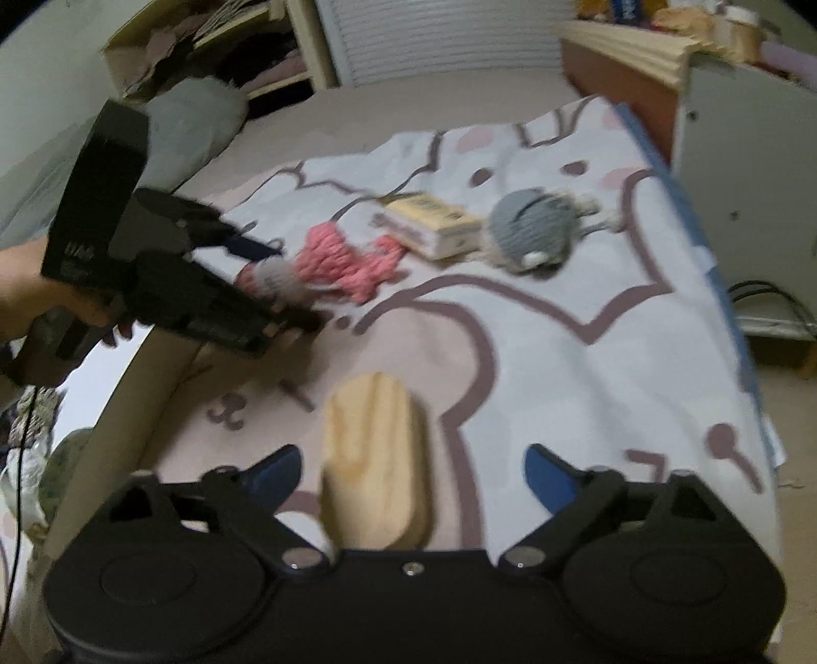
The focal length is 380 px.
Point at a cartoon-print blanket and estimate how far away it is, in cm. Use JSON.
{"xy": [608, 360], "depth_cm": 17.5}
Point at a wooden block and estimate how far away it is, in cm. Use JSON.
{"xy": [376, 503], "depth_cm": 14.4}
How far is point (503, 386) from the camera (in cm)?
18.9
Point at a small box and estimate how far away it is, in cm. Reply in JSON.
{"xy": [432, 227], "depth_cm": 24.5}
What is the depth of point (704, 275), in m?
0.177
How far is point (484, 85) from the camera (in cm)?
63.5
